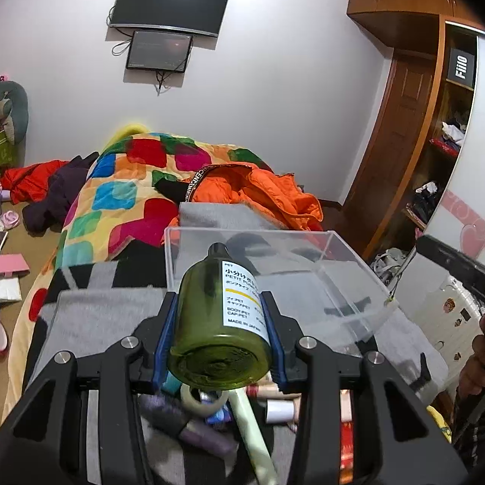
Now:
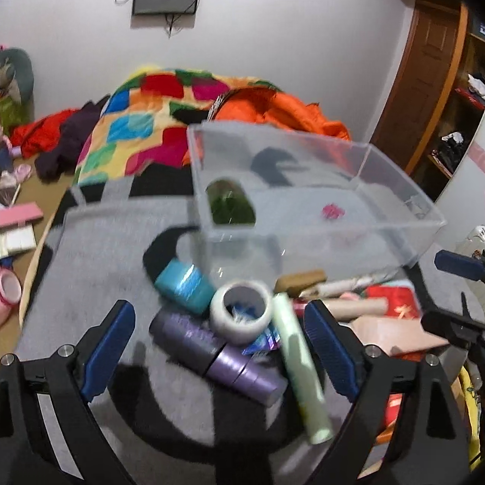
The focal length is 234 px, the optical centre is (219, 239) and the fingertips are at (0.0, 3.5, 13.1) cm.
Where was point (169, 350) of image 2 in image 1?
[149, 419]
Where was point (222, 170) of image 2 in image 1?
[195, 261]
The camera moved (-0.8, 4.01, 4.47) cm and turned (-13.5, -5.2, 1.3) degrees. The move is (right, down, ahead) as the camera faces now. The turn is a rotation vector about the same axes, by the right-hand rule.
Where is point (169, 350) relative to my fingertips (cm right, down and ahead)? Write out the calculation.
Same point in image 1: (149, 419)
Lens distortion: too large to triangulate
Depth ≈ 13.0 cm
Right of the camera ≈ -3.1 cm
Down from the camera ≈ 6.8 cm
Offset = (right, down, depth) − fingertips = (-3.1, 6.8, 13.0) − (0.0, 3.5, 13.1) = (-3.1, 3.3, -0.1) cm
Between the fingers? no
